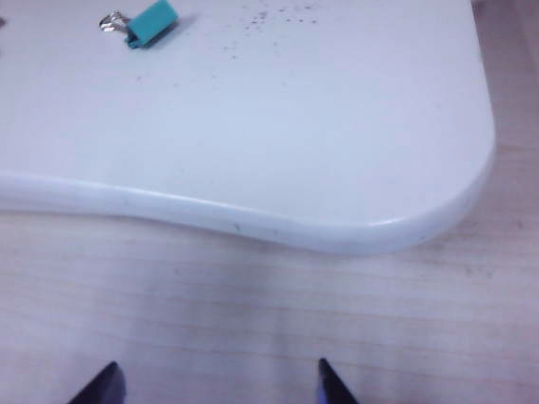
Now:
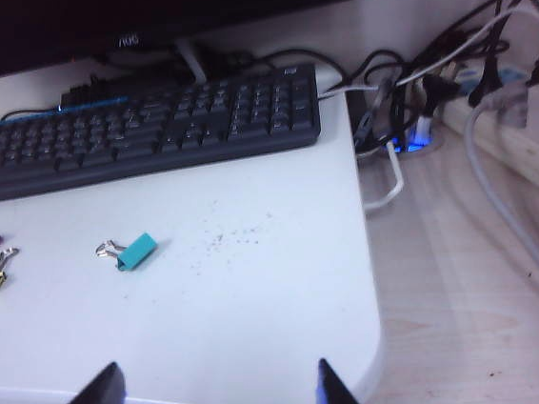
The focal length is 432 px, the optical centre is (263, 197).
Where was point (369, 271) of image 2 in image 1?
[476, 61]
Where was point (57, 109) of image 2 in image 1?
out of view
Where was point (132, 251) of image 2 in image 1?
[147, 20]
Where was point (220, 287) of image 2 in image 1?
[264, 73]
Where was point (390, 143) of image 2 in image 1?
out of view
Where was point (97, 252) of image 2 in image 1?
[101, 26]
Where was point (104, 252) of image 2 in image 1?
[110, 25]
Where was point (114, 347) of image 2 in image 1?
[126, 133]
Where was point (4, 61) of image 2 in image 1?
out of view
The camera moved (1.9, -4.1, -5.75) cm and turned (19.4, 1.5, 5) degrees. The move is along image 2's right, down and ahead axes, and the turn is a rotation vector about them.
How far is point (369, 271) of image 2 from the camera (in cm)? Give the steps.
Same point in image 1: (476, 61)
Lens distortion: small
Without the rotation = (476, 61) rotated by (-19.4, -1.5, -5) degrees = (446, 196)
Parallax in x = 446 - 369 = 77 px
Pixels from centre = 446 - 263 = 183 px
Depth = (focal length * move right - pixels from centre * move ahead) / parallax = (432 * 1.9 - 183 * (-5.75)) / 77 = (820.8 - (-1052.25)) / 77 = 1873.05 / 77 = 24.3 cm
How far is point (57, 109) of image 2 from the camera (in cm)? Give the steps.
Same point in image 1: out of view, so can't triangulate
Depth by eye ≈ 61.6 cm
